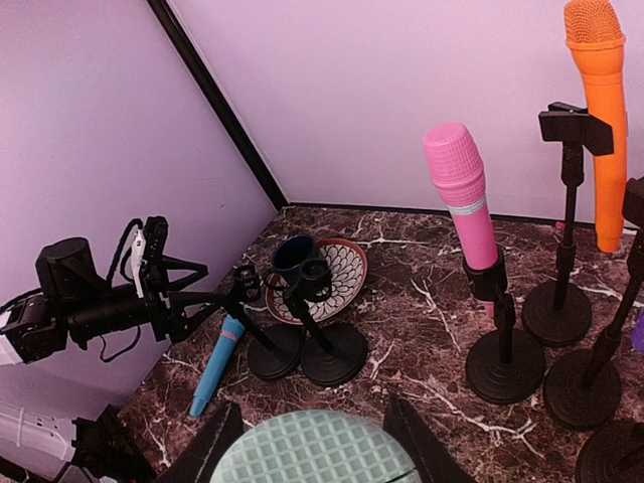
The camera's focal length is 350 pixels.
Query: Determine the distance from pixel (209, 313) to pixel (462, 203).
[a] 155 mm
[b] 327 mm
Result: b
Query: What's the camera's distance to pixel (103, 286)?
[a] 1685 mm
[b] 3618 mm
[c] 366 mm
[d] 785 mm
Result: c
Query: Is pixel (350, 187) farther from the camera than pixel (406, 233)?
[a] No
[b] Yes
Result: b
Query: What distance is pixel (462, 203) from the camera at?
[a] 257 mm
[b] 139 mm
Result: a
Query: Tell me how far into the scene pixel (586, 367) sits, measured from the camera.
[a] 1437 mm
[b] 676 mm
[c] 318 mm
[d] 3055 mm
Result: c
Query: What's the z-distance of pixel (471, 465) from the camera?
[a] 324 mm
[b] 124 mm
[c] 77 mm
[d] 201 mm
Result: a
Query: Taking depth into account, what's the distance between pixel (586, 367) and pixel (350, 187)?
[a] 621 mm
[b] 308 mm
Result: a
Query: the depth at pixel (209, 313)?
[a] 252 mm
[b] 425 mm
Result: b
